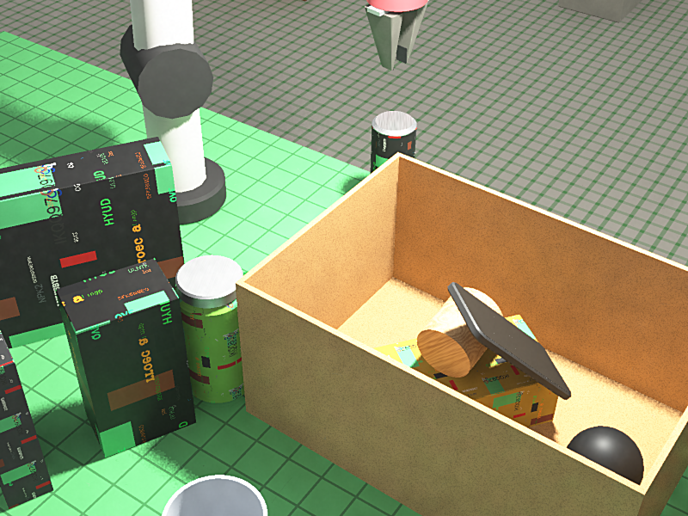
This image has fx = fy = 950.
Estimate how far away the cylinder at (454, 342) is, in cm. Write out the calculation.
Real span ≈ 5.7 cm
Opposite edges: (429, 321), (477, 361)
Apparent span = sqrt((477 - 429)^2 + (361 - 321)^2) = 62 px
Depth = focal length * real span / apparent span = 950 * 5.7 / 62 = 87.3 cm
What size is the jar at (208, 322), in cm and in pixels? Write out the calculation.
Real span ≈ 15.1 cm
Opposite edges: (208, 255), (209, 402)
Apparent span = sqrt((209 - 208)^2 + (402 - 255)^2) = 147 px
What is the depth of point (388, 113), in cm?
113.0
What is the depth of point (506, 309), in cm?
101.6
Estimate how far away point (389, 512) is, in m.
0.855
